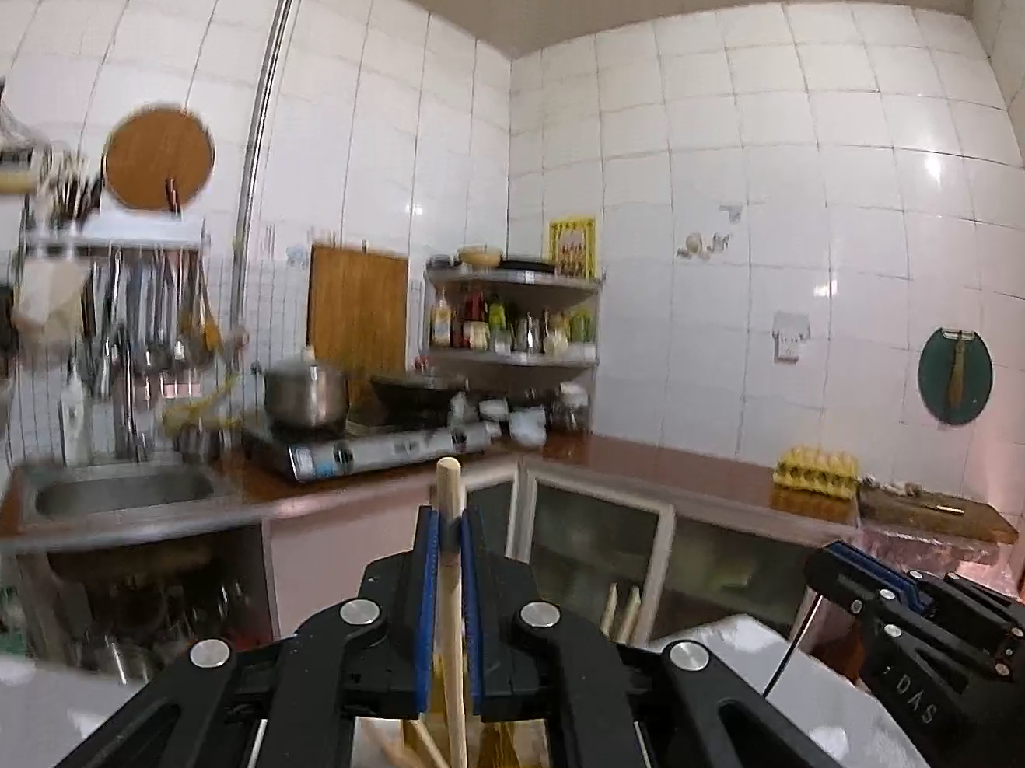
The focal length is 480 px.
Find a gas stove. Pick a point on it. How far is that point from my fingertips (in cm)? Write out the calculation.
Where the fingertips would meet: pixel (446, 528), depth ≈ 13.1 cm
Gas stove: pixel (368, 442), depth ≈ 124.5 cm
Ahead = object depth − fingertip depth = 124.5 − 13.1 = 111.4 cm
Right of the fingertips ≈ -20.8 cm
Down from the fingertips ≈ 6.9 cm
Total distance = √(ahead² + right² + down²) = √(111.4² + (-20.8)² + 6.9²) = 113.5 cm
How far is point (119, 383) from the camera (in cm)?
112.7
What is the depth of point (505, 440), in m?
1.766
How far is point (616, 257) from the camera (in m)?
1.901
